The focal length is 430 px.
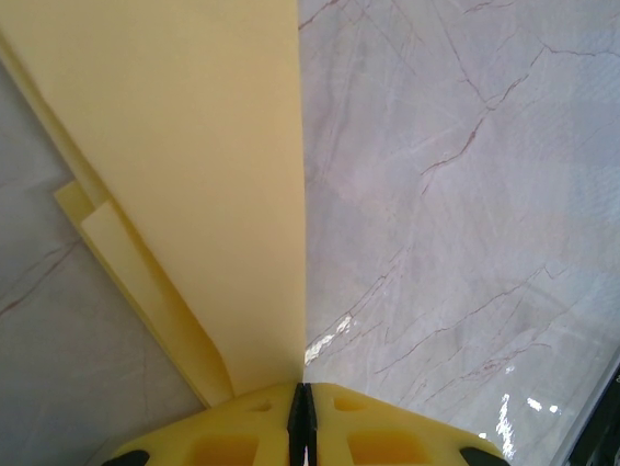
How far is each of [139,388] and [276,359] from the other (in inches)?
1.06

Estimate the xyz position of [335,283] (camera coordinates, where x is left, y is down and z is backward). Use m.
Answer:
(-0.006, 0.011, -0.094)

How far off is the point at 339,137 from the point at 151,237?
1.64 inches

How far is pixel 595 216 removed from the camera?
0.211 metres

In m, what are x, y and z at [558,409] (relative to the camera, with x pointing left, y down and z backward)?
(-0.145, 0.103, -0.251)

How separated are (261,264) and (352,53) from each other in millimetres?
44

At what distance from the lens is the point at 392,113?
94mm

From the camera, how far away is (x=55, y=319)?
0.187 ft

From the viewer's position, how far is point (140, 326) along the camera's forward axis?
0.066 metres

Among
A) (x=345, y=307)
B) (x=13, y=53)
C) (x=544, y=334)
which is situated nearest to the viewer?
(x=13, y=53)

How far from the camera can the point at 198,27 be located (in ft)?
0.198

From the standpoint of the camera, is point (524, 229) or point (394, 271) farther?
point (524, 229)

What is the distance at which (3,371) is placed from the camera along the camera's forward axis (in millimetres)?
54

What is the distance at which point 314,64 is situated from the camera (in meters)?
0.077

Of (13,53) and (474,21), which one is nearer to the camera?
(13,53)

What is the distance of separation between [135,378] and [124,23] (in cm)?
5.1

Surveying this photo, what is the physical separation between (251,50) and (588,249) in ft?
0.698

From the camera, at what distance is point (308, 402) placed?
3.22 inches

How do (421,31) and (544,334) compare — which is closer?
(421,31)

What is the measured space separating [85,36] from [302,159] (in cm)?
3.9

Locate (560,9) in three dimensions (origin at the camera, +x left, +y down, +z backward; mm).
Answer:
(-78, -70, -136)

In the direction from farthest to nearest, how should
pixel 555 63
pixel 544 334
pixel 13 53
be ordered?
pixel 544 334 → pixel 555 63 → pixel 13 53

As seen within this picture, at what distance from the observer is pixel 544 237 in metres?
0.172
